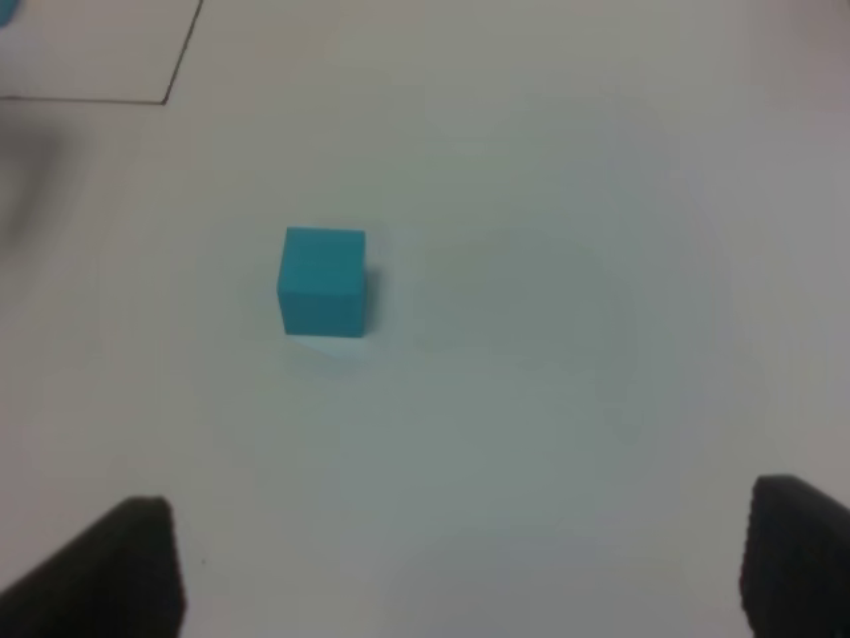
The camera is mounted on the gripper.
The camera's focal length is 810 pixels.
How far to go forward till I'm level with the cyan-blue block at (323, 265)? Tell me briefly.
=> Roughly 0.280 m.
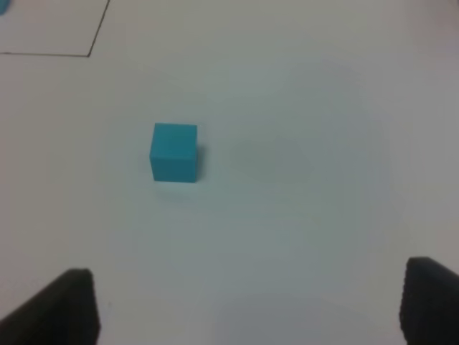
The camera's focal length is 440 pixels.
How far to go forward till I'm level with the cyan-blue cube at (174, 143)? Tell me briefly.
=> Roughly 0.280 m.
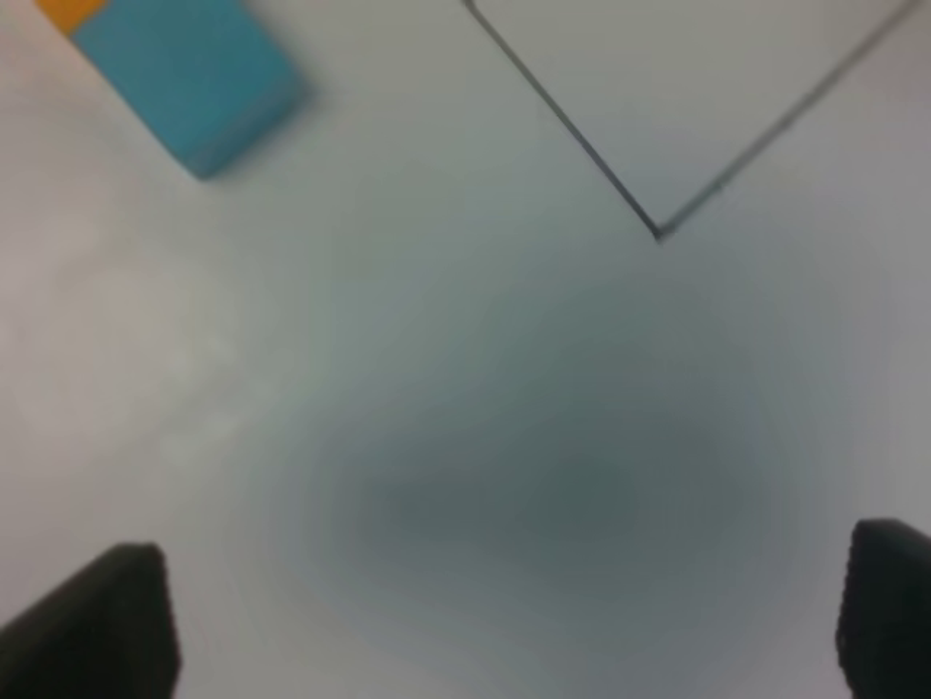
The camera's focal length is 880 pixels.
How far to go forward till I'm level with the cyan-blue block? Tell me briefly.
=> Roughly 0.150 m.
